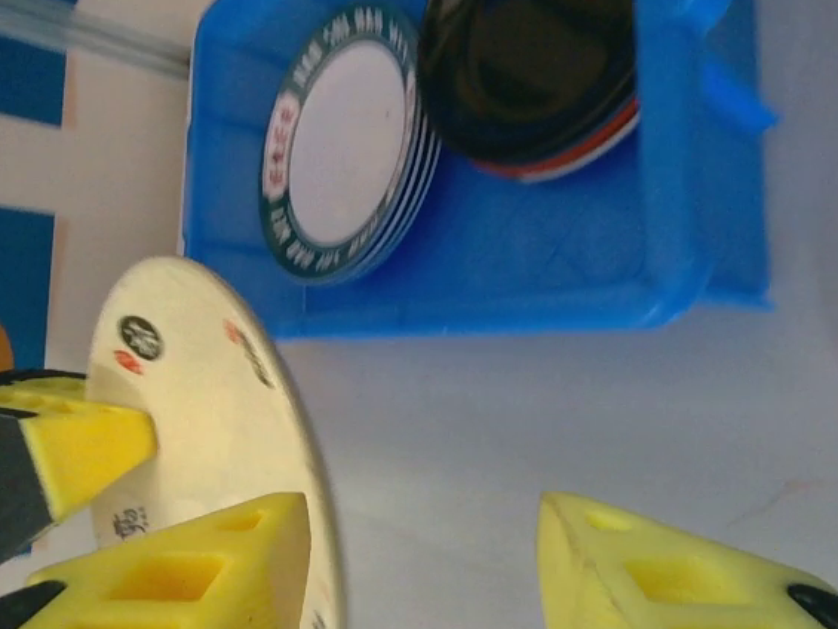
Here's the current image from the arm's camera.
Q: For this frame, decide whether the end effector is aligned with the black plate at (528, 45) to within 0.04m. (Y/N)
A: N
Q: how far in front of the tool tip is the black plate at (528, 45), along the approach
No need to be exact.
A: ~22cm
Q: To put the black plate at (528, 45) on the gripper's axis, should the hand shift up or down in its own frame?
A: up
